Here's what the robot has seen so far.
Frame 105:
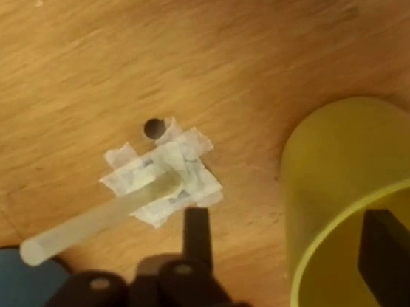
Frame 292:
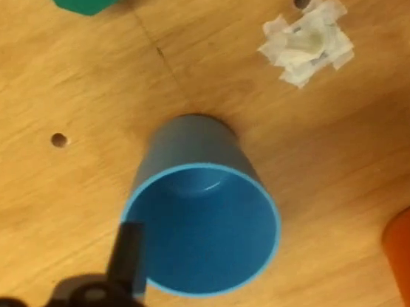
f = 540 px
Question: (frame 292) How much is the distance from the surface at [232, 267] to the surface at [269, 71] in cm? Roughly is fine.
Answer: The distance is about 11 cm.

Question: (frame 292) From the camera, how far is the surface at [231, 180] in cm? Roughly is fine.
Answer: About 33 cm from the camera.

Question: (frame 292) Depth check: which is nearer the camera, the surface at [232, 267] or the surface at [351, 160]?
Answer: Pretty sure it's the surface at [232, 267].

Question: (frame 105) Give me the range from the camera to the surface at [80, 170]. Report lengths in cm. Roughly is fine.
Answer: The depth is 23 cm.

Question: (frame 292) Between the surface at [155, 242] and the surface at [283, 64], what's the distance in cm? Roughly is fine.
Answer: I get 12 cm.

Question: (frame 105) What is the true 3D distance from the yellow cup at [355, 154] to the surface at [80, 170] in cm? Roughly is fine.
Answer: It comes to 12 cm.

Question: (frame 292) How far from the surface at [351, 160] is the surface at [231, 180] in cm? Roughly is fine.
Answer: Around 8 cm.

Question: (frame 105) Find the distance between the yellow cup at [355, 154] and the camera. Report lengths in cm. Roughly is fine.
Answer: I'd estimate 17 cm.

